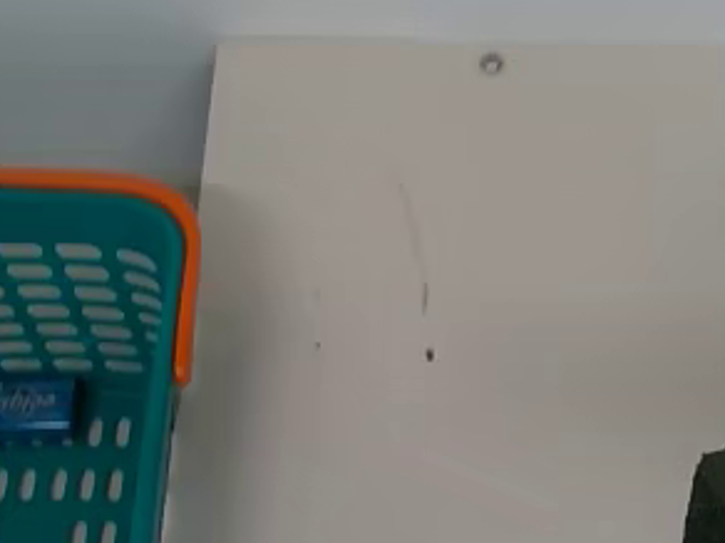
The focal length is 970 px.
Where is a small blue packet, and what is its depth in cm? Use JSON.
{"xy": [6, 407], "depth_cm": 61.9}
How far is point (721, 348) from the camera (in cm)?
50.5
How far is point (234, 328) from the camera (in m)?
0.51
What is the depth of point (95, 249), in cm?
52.5
